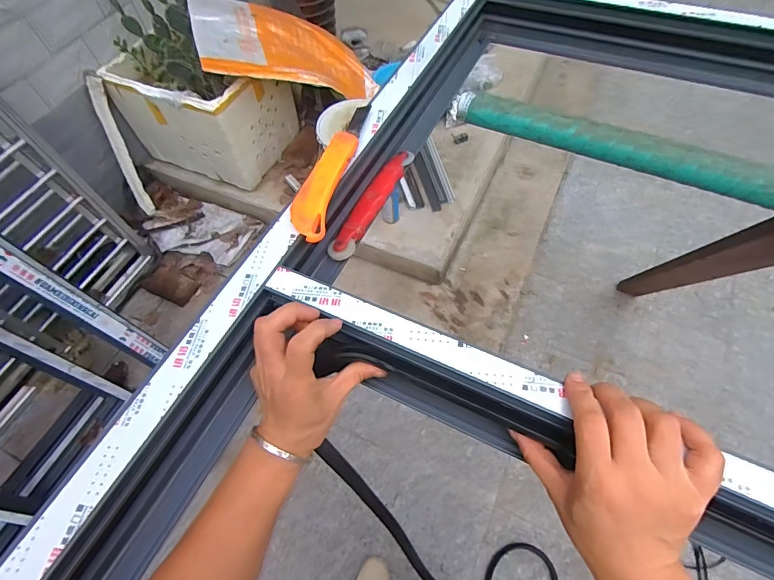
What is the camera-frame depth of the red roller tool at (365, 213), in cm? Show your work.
Edge pixels: (405, 152), (334, 260)
Real size across the view ≈ 16.3 cm
Apparent size = √((405 − 334)² + (260 − 152)²) = 129 px
Focal length ≈ 410 px
Depth = focal length × real size / apparent size = 410 × 16.3 / 129 = 51.8 cm
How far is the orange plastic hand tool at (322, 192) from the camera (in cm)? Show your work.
Edge pixels: (347, 131), (306, 241)
Real size across the view ≈ 12.4 cm
Apparent size = √((347 − 306)² + (241 − 131)²) = 117 px
Depth = focal length × real size / apparent size = 410 × 12.4 / 117 = 43.5 cm
